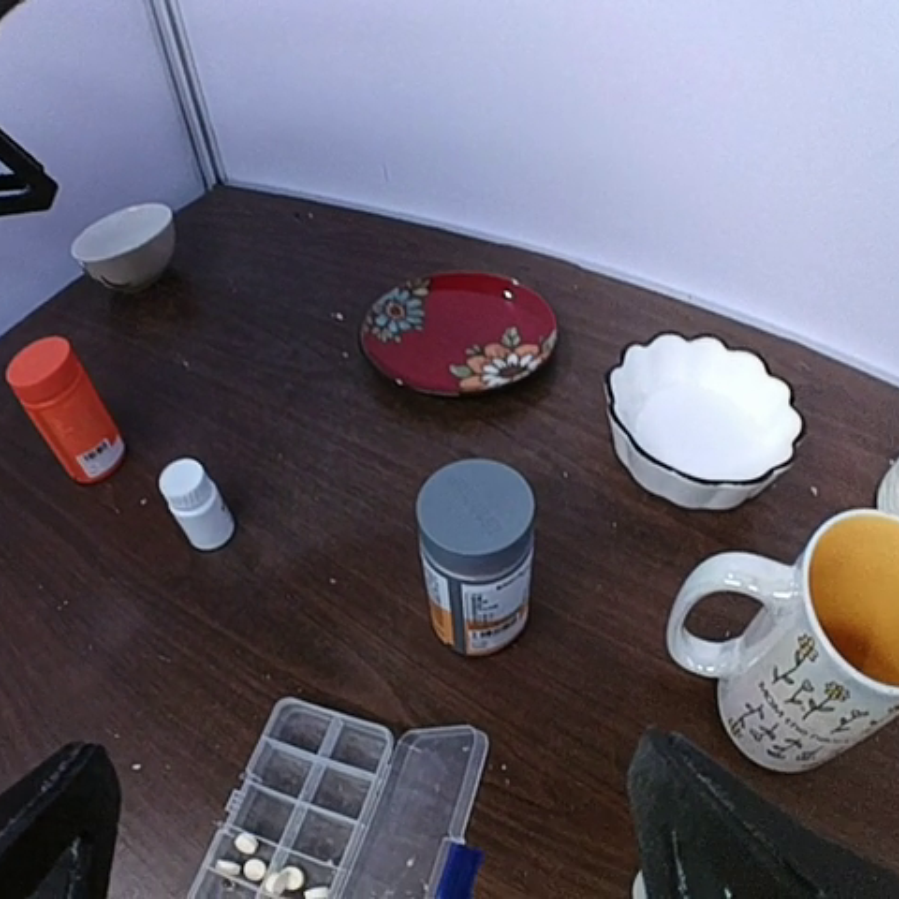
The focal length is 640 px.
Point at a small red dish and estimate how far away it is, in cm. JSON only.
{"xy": [463, 332], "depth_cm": 50.8}
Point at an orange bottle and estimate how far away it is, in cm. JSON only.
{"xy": [47, 379], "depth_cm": 39.0}
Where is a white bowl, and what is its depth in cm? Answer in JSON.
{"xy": [705, 426], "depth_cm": 40.2}
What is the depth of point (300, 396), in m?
0.496
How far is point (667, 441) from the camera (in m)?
0.402
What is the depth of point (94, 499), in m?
0.452
